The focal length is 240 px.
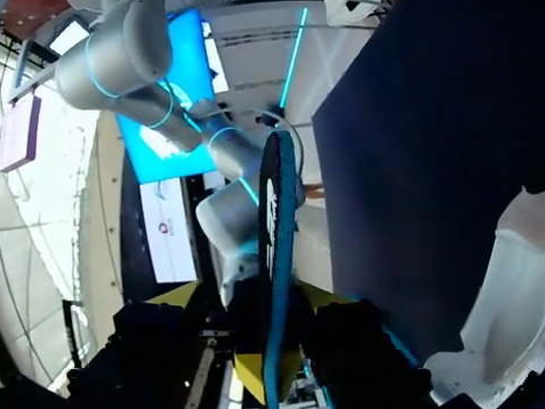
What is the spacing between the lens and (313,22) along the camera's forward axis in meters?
2.381

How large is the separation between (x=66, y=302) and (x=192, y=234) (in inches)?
180.54

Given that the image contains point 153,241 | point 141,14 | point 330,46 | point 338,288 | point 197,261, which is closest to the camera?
point 141,14

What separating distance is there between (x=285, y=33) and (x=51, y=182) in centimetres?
558.2

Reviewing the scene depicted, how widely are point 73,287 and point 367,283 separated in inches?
262.64

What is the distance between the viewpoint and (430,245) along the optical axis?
1.118ft

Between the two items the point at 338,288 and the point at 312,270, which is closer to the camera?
the point at 338,288

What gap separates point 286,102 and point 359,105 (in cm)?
522.7

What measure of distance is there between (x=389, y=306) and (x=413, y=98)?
45.1cm

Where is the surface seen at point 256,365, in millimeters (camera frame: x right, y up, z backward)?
(-8, -111, -140)

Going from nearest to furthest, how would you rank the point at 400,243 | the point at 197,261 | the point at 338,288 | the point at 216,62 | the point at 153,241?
the point at 400,243
the point at 338,288
the point at 216,62
the point at 153,241
the point at 197,261

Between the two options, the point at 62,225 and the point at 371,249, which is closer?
the point at 371,249

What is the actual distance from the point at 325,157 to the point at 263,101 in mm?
4943

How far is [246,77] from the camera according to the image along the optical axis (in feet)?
13.655

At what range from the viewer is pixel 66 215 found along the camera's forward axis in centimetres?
426.6

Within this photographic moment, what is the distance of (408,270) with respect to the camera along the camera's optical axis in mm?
412

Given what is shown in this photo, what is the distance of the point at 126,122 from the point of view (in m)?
1.251

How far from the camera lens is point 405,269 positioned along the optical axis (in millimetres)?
425

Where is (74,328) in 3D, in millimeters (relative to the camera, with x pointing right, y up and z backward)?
(-4667, -3153, -3803)

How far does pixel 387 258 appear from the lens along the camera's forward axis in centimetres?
50.0

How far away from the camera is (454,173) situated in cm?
26.5

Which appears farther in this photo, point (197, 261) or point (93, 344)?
point (197, 261)

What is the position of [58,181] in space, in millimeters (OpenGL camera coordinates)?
(-4836, 458, -3891)
